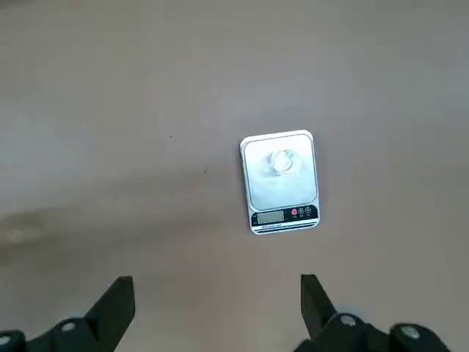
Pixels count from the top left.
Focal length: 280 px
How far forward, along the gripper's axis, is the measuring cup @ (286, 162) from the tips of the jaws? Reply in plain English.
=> The approach-axis offset between the TCP and the measuring cup @ (286, 162) is 41.1 cm.
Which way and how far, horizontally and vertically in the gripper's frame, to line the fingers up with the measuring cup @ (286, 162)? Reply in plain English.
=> To center the measuring cup @ (286, 162) on the tool axis, the gripper moves 10.7 cm right and 3.7 cm up.
